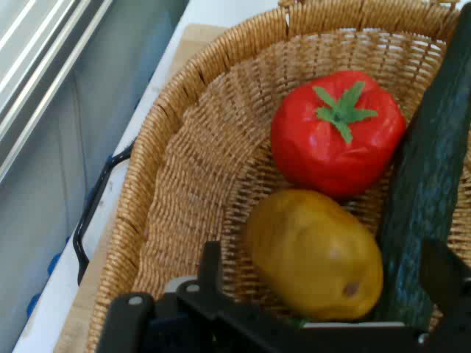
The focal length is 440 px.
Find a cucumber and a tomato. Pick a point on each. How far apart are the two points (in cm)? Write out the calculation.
Cucumber: at (419, 207), depth ≈ 23.1 cm
Tomato: at (339, 125), depth ≈ 25.0 cm
Gap across the image ≈ 5.8 cm
Depth gap = 25.0 − 23.1 = 1.9 cm
Total distance = √(gap across the image² + depth gap²) = √(5.8² + 1.9²) = 6.1 cm
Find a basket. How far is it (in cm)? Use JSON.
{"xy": [202, 167], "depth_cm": 30.3}
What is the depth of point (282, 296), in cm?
22.1
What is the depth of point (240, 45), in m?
0.28
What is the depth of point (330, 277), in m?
0.20
